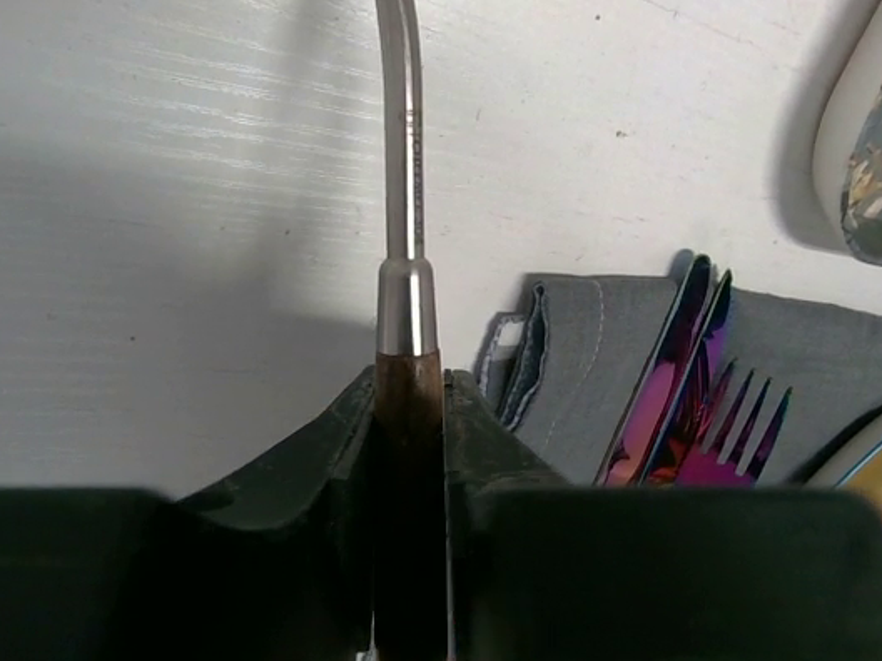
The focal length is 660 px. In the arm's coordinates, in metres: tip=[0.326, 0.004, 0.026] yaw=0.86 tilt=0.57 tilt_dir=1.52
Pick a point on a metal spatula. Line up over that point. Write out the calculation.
Metal spatula: at (410, 463)
Where the gripper would land: (393, 353)
Offset right in the picture: about -0.017 m, after correcting for the viewing angle (in raw pixels, the point is right of the landing spot)
Offset up in the picture: about 0.013 m, after correcting for the viewing angle (in raw pixels, the point is below the landing spot)
Picture right, in the arm's axes = (cos(yaw), sin(yaw)) = (cos(0.86), sin(0.86)) = (0.652, 0.758)
Picture up, in the arm's axes = (-sin(yaw), cos(yaw)) = (-0.758, 0.652)
Move = offset right * picture right + offset up * picture up = -0.017 * (0.652, 0.758) + 0.013 * (-0.758, 0.652) = (-0.021, -0.004) m
New position = tip + move = (0.326, 0.004) + (-0.021, -0.004) = (0.305, 0.000) m
Length of the move = sqrt((-0.021)^2 + (-0.004)^2) = 0.021 m
Already lined up (within 0.02 m)? 0.021 >= 0.02, so no
